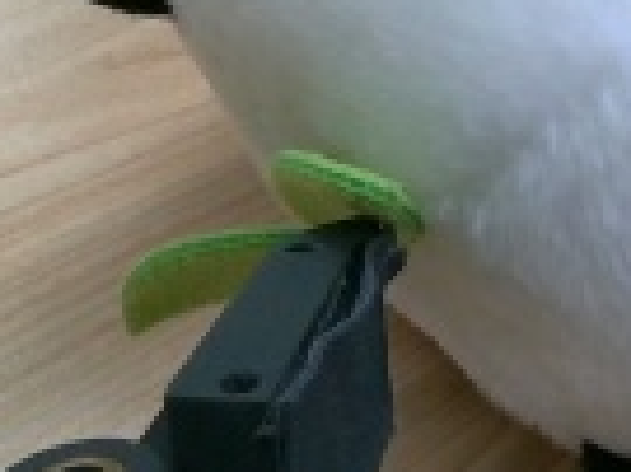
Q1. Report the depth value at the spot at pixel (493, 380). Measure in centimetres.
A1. 12.8 cm

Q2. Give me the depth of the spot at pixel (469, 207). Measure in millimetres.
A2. 109 mm

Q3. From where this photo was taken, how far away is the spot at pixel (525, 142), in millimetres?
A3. 105 mm

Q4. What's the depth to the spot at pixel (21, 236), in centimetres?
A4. 17.4 cm

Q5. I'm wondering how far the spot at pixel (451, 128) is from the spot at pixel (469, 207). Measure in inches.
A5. 0.3 in

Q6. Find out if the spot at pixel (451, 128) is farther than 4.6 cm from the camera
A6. yes

